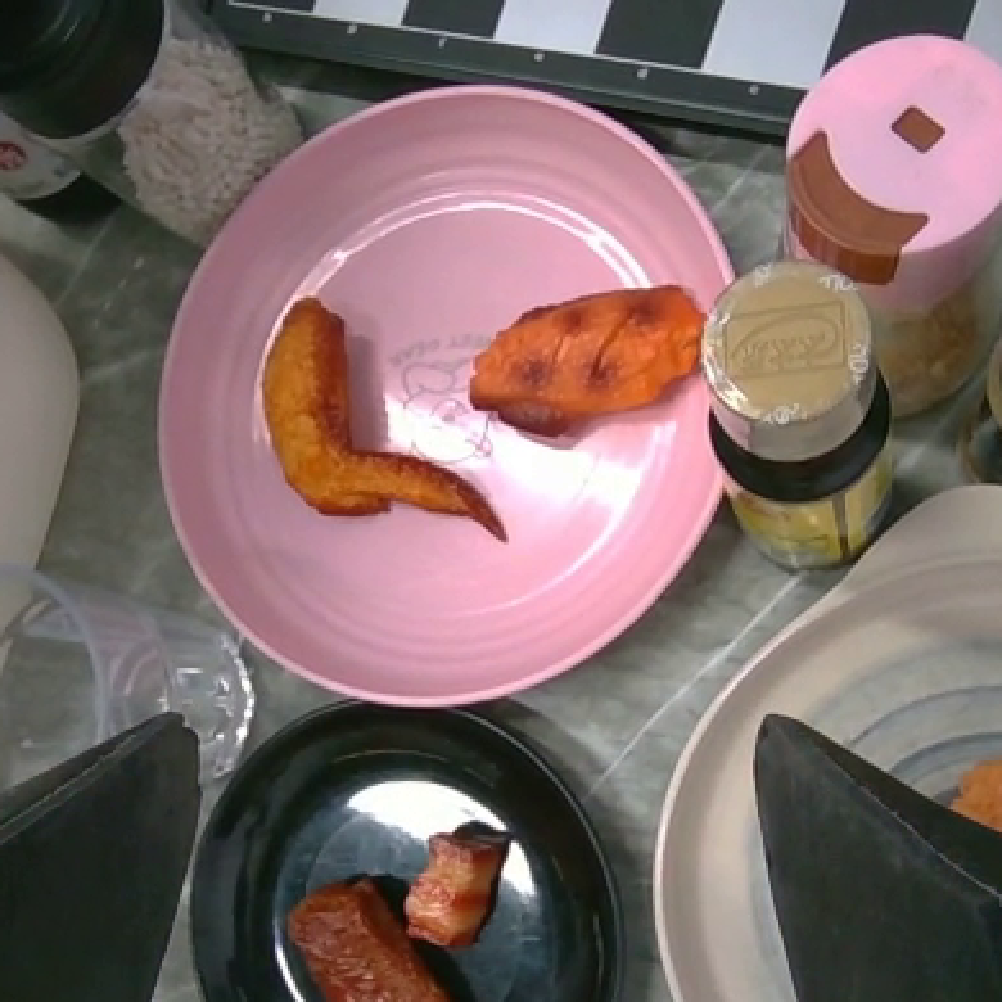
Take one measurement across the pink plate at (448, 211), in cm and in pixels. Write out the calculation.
True span ≈ 19.8 cm
Edges: (424, 706), (460, 87)
Apparent span = sqrt((460 - 424)^2 + (706 - 87)^2) = 620 px
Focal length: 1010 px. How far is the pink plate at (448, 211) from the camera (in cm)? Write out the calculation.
Distance = focal length * true span / apparent span = 1010 * 19.8 / 620 = 32.3 cm
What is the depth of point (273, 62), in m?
0.377
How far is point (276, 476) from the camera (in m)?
0.357
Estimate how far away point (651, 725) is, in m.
0.318
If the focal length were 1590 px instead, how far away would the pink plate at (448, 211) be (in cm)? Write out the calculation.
Distance = focal length * true span / apparent span = 1590 * 19.8 / 620 = 50.8 cm
